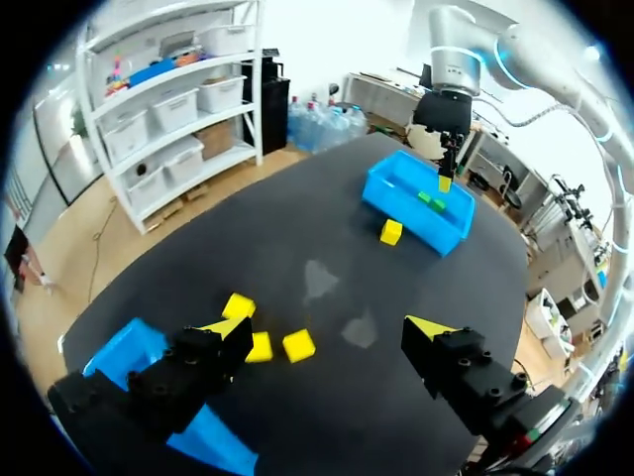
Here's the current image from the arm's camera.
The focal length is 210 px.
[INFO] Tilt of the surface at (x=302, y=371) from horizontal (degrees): 0
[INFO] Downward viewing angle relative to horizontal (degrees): 53
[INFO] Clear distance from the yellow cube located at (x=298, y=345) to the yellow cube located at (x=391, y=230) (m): 0.21
